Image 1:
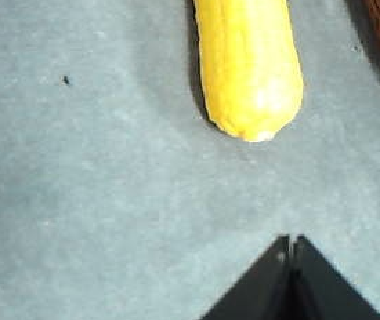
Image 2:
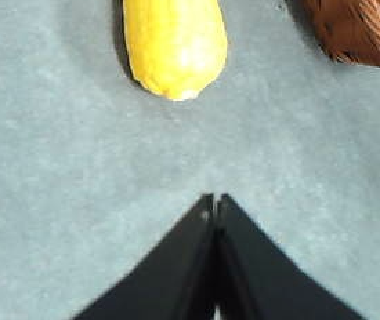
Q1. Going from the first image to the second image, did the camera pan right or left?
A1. Right

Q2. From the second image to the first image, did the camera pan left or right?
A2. Left

